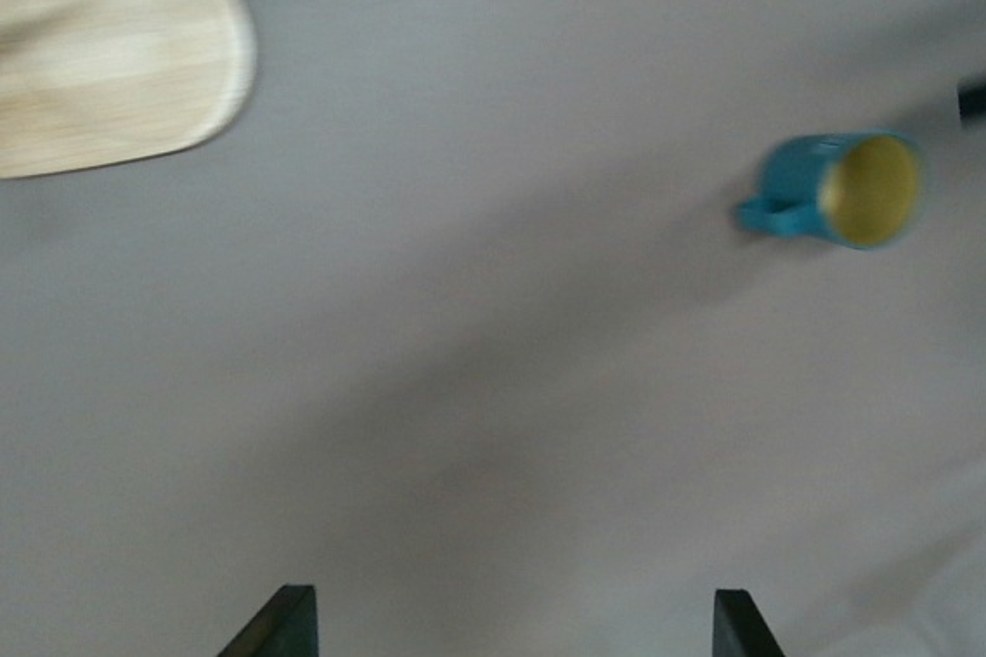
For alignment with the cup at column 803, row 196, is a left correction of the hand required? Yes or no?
No.
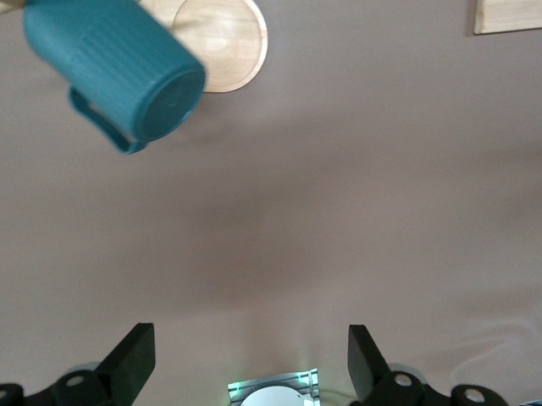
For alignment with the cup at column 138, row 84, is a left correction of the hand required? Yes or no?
Yes.
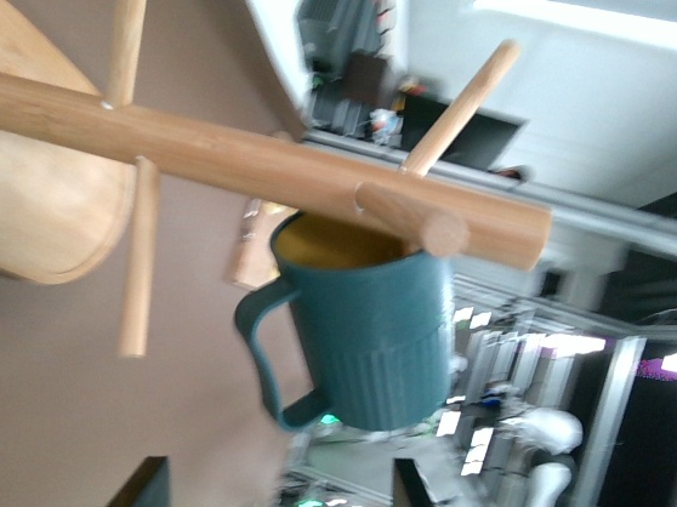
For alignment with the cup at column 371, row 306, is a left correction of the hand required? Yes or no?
No.
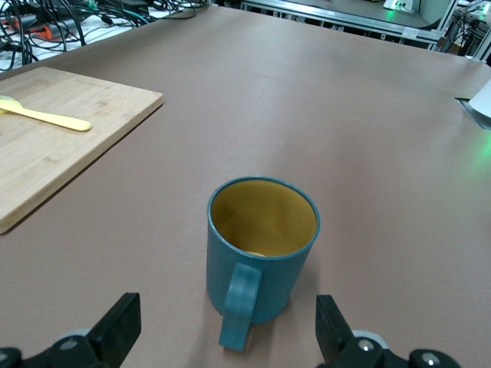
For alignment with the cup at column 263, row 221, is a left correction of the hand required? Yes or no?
No.
